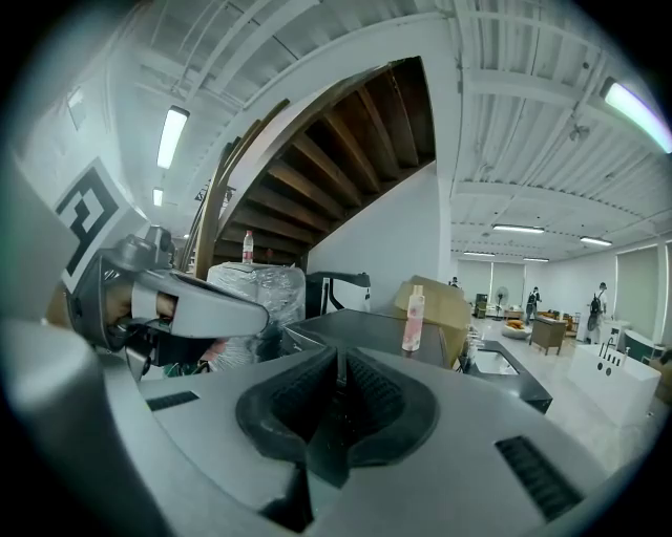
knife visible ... no
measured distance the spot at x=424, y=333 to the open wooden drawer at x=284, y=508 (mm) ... not in the image
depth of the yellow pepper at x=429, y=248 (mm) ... not in the image
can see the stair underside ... yes
